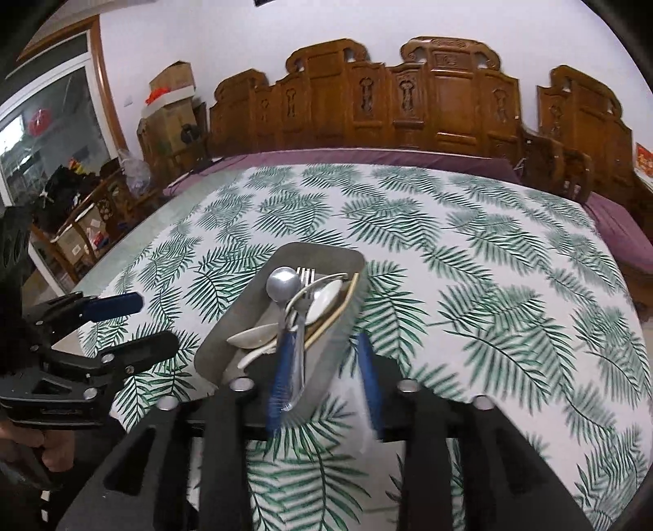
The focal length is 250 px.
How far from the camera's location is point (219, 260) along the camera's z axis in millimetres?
435

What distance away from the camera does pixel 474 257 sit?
334mm

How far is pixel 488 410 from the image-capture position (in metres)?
0.06

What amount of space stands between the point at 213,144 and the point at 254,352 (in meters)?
2.04

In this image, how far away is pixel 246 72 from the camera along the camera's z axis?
1263 millimetres

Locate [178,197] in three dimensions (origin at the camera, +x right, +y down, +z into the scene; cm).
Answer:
(-57.0, -30.2, 82.5)

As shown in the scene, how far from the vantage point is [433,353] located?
0.791 feet

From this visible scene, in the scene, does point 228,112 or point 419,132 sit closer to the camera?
point 419,132

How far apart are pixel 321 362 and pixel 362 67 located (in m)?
1.45

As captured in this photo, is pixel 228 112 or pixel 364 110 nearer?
pixel 364 110

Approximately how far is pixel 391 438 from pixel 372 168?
0.69 m

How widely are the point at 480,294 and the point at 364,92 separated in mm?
1284

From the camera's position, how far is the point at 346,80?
1077 millimetres

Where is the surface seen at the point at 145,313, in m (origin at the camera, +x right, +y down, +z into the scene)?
(-0.319, 0.067, 0.362)

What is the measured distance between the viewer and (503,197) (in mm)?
454

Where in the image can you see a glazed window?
(45,134)

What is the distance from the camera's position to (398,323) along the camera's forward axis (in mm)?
279

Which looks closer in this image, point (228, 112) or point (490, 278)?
point (490, 278)
